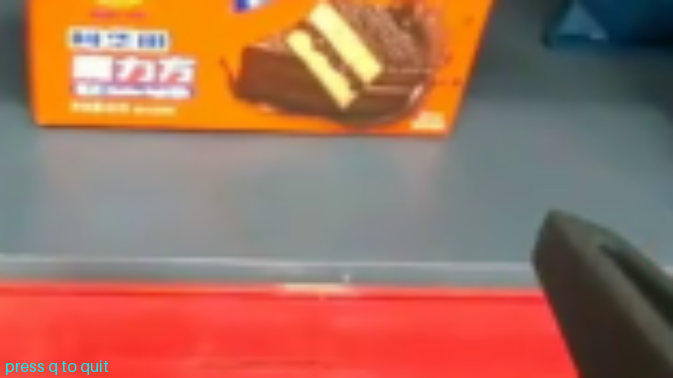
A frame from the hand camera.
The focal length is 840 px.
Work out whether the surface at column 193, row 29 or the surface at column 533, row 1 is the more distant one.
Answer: the surface at column 533, row 1
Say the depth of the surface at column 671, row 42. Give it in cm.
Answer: approx. 47.5 centimetres
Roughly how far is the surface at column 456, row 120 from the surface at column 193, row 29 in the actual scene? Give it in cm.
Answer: approx. 12.9 centimetres
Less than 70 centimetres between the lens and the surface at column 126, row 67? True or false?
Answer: true
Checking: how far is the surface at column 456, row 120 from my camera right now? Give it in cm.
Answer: approx. 39.7 centimetres
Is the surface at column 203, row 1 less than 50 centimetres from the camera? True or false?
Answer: true
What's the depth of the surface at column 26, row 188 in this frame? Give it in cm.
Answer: approx. 30.9 centimetres
